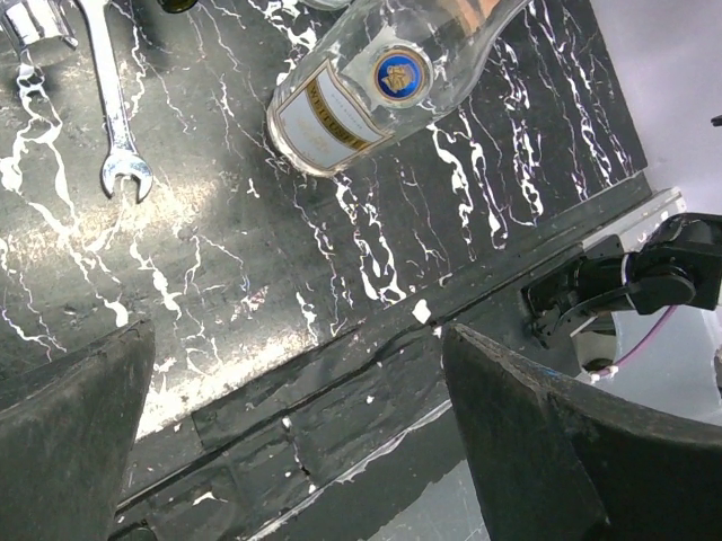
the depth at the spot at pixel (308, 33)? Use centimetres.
It's 42.0 centimetres away.
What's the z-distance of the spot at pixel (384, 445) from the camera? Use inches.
15.9 inches.
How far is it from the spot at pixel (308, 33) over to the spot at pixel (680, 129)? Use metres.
About 0.569 metres.
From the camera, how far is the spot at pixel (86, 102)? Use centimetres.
About 30.5 centimetres.
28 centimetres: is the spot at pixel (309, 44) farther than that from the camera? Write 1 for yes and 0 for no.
1
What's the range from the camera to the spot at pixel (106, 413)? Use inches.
About 4.2 inches from the camera.
